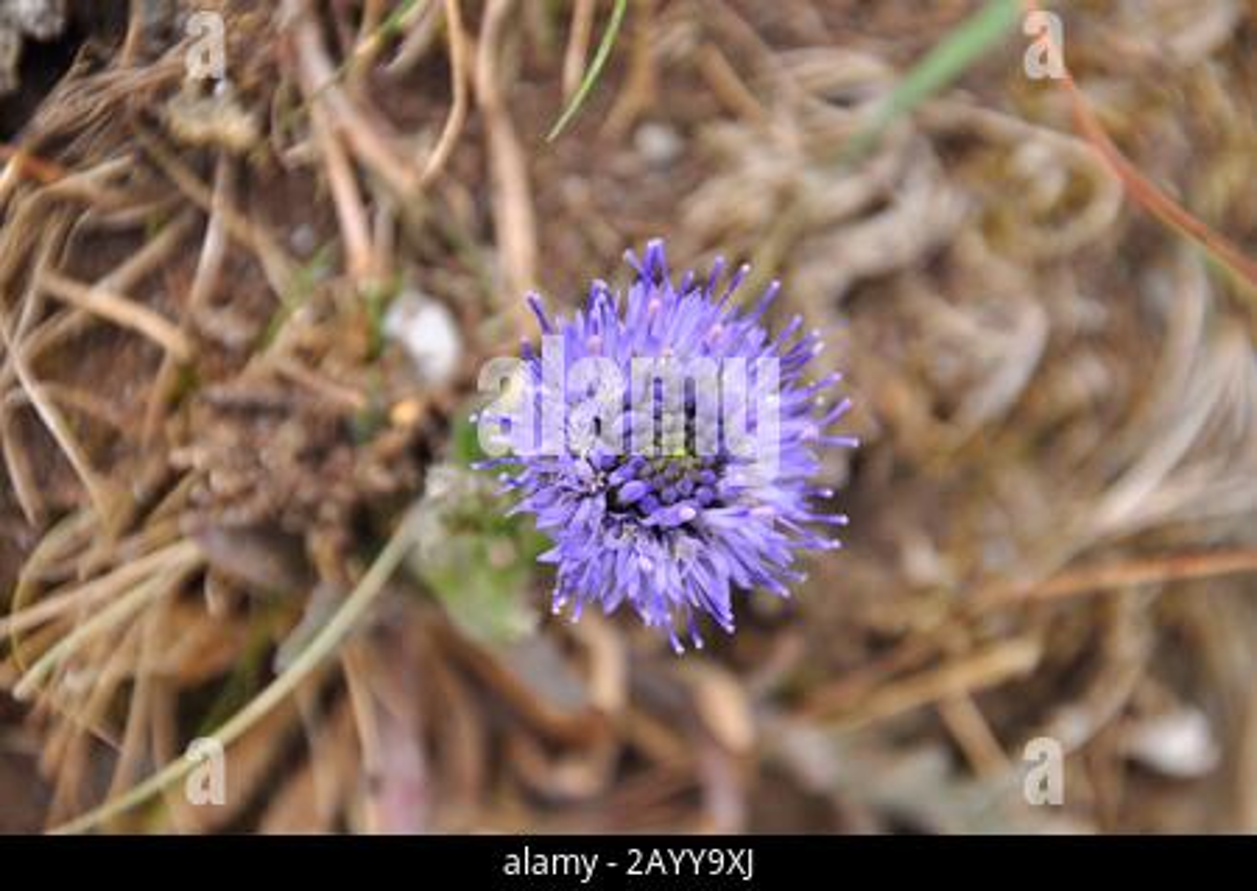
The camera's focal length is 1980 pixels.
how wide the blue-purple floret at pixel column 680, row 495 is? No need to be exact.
~20 millimeters
